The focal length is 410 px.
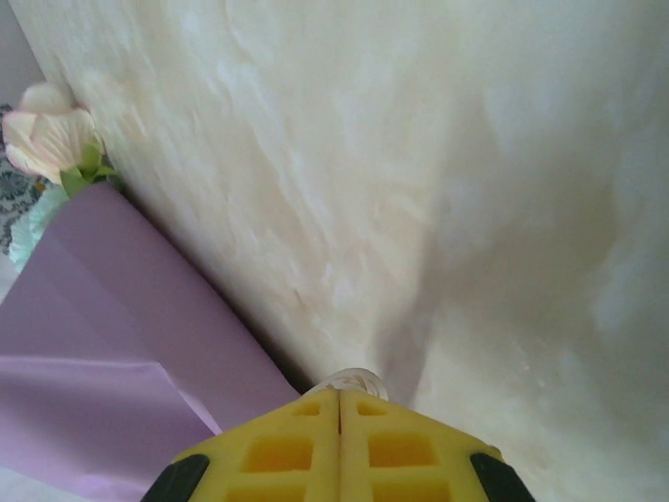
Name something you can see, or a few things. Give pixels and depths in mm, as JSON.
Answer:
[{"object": "peach bloom", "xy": [48, 136], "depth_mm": 282}, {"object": "paper", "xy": [104, 345], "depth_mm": 205}]

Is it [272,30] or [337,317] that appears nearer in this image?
[272,30]

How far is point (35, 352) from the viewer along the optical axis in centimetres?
20.8

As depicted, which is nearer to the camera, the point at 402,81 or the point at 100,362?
the point at 402,81

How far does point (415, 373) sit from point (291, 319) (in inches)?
2.96

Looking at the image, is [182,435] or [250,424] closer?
[250,424]

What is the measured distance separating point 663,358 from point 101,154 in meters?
0.339

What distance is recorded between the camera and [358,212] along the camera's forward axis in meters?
0.108

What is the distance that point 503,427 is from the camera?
0.106 meters

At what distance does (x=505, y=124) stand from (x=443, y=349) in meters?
0.063

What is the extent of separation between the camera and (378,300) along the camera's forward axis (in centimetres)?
12.1

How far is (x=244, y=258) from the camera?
19.3 centimetres

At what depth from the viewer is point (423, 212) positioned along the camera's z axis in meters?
0.090

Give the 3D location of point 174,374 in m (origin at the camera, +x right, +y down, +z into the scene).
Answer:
(-0.075, 0.056, 0.190)

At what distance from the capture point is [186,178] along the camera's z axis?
20.0 cm

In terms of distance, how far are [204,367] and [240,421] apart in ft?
0.107

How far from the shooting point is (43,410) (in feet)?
0.674

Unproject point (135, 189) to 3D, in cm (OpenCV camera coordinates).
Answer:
(-14.7, -4.8, 30.1)
